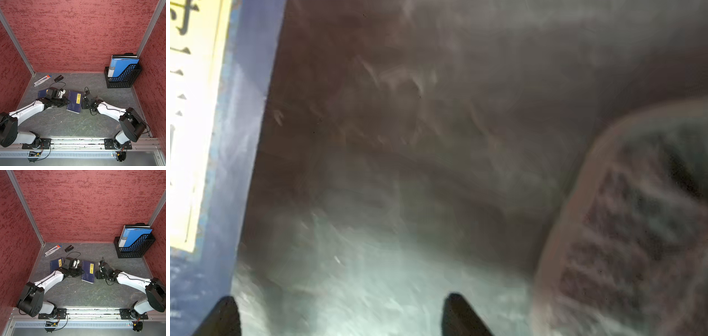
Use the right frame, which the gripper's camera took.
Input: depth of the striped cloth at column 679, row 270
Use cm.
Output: 16
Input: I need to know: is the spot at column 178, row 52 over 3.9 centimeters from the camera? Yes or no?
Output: yes
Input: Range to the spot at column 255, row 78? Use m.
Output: 0.09
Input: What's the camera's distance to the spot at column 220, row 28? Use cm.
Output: 8
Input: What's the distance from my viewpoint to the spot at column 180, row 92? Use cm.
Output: 8
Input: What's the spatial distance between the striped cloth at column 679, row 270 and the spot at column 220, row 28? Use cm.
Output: 17
